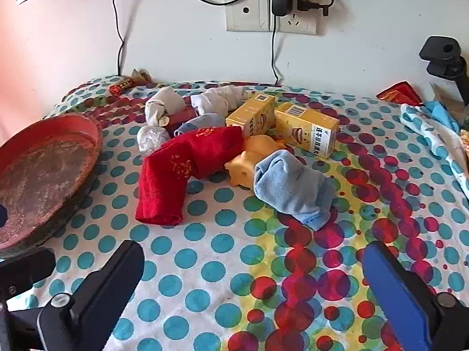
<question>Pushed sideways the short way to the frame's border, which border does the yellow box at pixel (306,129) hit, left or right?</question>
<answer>right</answer>
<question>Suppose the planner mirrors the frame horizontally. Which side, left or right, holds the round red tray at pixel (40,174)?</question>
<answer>right</answer>
